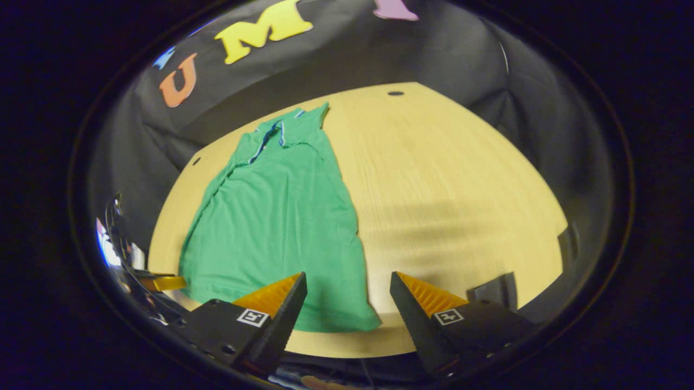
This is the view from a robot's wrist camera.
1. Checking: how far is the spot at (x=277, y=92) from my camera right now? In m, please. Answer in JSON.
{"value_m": 0.487}
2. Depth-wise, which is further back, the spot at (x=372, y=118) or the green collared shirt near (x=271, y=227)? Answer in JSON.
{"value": "spot at (x=372, y=118)"}
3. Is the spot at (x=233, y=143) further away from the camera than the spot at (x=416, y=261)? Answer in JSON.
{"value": true}
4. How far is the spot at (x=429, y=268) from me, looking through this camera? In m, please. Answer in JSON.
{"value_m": 0.140}
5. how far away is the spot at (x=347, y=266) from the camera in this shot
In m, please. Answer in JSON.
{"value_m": 0.160}
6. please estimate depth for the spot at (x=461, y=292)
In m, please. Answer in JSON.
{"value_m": 0.115}
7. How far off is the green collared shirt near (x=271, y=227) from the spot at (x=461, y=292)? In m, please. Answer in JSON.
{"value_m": 0.235}
